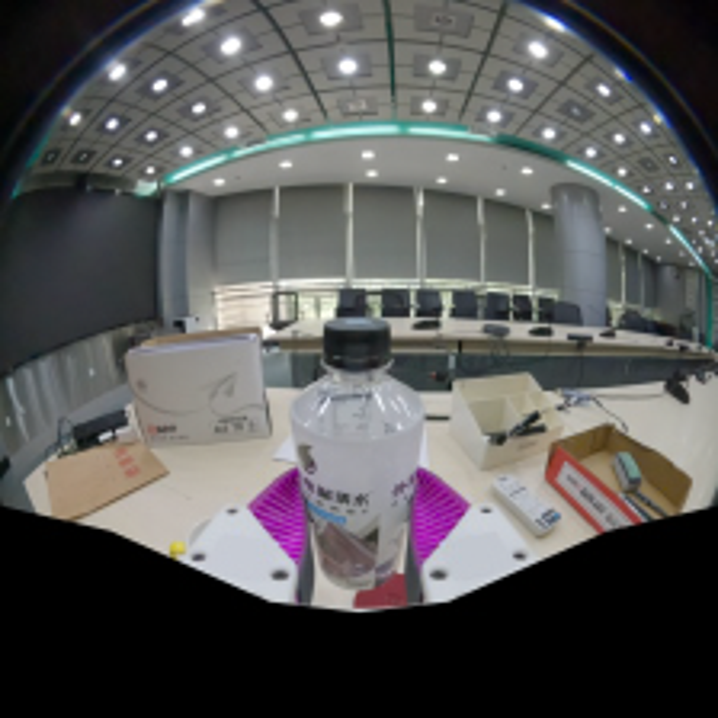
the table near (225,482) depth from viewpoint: 0.418 m.
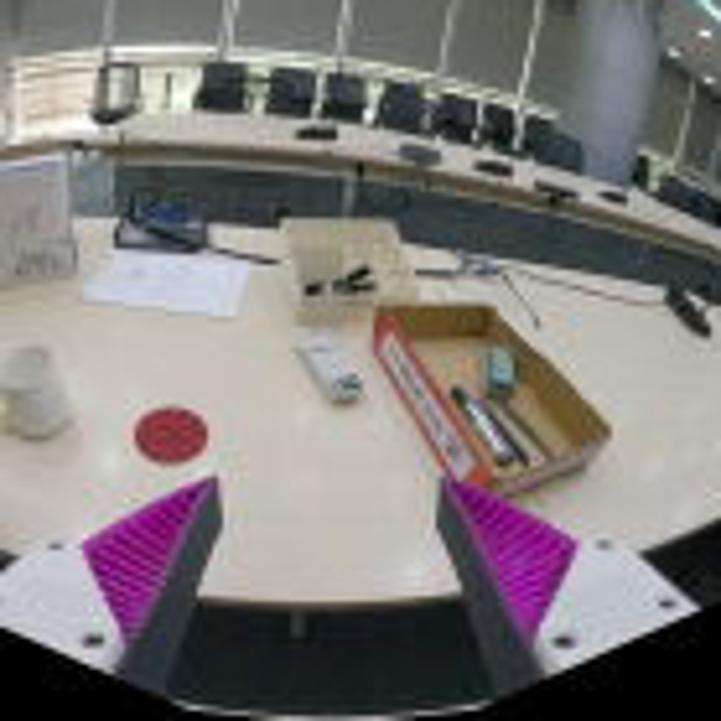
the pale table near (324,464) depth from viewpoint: 0.527 m.
